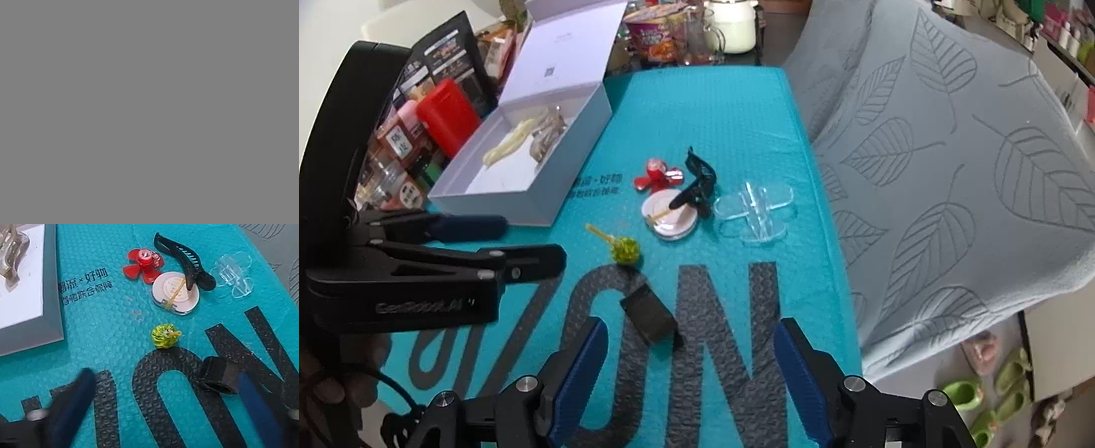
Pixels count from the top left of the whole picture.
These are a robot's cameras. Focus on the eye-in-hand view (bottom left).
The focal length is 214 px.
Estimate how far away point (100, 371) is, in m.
0.21
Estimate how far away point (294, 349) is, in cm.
23.8
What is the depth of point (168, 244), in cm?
27.2
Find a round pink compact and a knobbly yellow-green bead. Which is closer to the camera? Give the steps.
Round pink compact: at (176, 292), depth ≈ 24.0 cm
Knobbly yellow-green bead: at (165, 335), depth ≈ 20.6 cm
Compare the depths: 20.6 < 24.0
Closer to the camera: knobbly yellow-green bead
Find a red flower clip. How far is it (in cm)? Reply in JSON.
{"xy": [144, 264], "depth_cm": 24.8}
